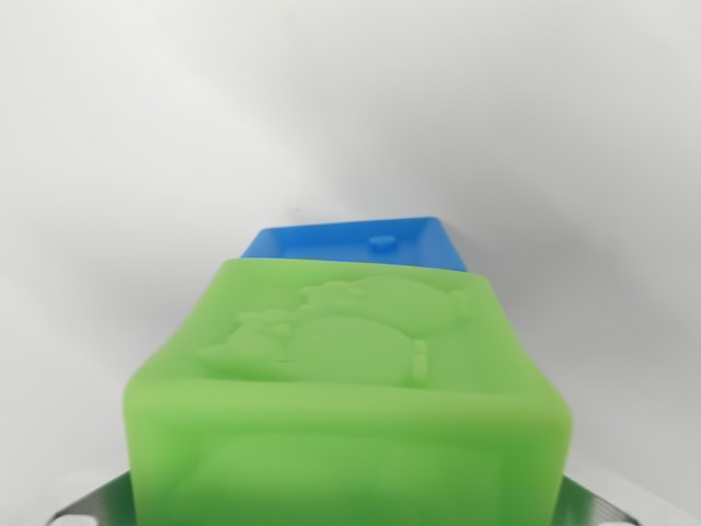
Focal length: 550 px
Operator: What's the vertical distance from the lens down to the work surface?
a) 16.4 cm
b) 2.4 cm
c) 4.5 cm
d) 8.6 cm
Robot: a) 16.4 cm
